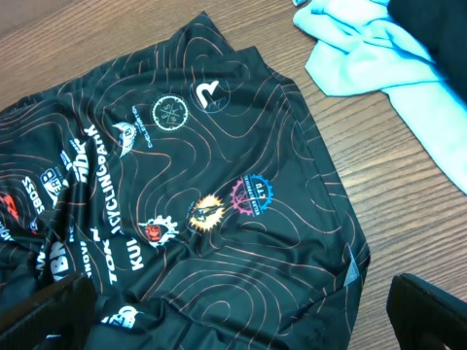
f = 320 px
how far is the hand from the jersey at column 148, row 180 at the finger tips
27.0 centimetres
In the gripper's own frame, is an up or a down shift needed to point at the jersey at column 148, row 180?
down
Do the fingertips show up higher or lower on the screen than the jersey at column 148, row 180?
lower
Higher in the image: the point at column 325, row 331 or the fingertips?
the fingertips
